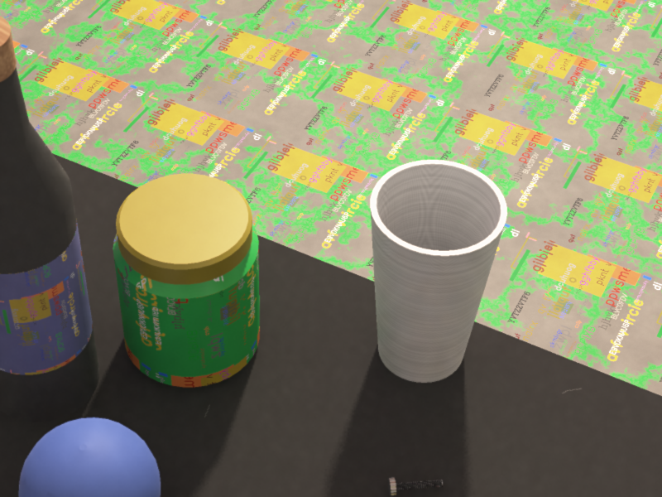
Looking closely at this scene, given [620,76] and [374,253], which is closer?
[374,253]

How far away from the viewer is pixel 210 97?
2.096m

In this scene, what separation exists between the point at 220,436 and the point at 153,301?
8.5 centimetres

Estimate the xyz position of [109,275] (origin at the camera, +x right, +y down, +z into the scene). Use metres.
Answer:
(-0.130, 0.016, 0.773)

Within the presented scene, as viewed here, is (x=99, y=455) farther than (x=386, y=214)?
No

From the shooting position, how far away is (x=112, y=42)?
7.170ft

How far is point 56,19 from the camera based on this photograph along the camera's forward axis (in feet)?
7.299

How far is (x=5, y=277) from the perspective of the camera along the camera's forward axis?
617mm

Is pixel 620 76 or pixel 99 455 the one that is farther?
pixel 620 76

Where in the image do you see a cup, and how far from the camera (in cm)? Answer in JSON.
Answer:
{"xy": [428, 281], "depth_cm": 65.4}

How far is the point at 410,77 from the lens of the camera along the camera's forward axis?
2.146 meters

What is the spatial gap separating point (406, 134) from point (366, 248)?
0.843ft

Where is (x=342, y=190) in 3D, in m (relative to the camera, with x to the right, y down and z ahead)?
(0.017, -0.085, 1.955)

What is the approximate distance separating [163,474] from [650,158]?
4.881 ft

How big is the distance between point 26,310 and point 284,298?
0.176 metres

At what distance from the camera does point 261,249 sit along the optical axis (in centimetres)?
79.1

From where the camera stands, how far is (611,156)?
2.027 meters

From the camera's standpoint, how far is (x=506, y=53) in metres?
2.197
